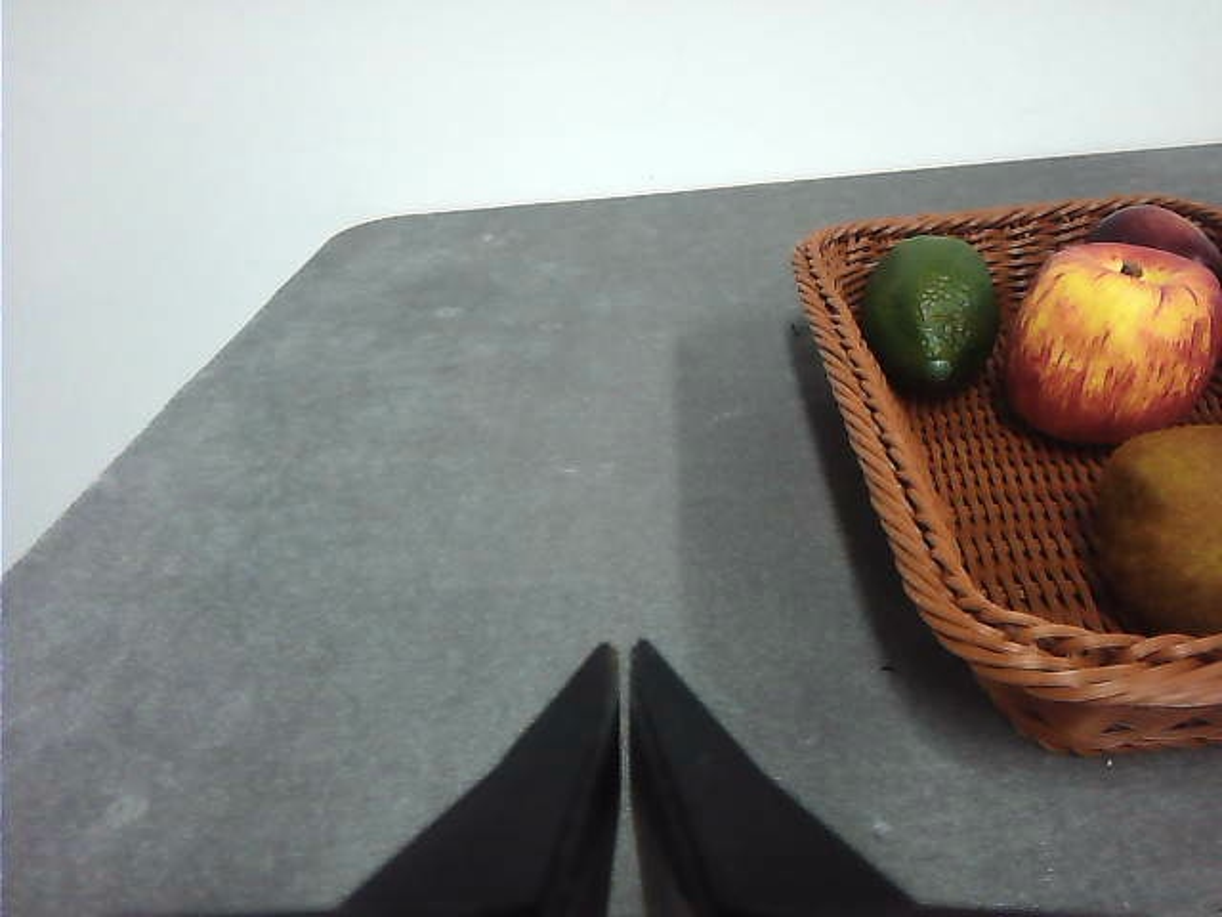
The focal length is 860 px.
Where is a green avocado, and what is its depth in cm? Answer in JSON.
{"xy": [934, 308], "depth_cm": 34.8}
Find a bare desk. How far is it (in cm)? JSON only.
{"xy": [384, 497], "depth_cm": 36.9}
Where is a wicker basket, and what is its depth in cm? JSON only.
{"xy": [955, 575], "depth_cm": 21.0}
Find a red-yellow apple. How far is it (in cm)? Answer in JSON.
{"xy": [1112, 342], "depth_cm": 29.6}
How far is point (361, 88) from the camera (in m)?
0.666
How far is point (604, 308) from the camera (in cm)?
52.0
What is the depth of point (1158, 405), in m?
0.302
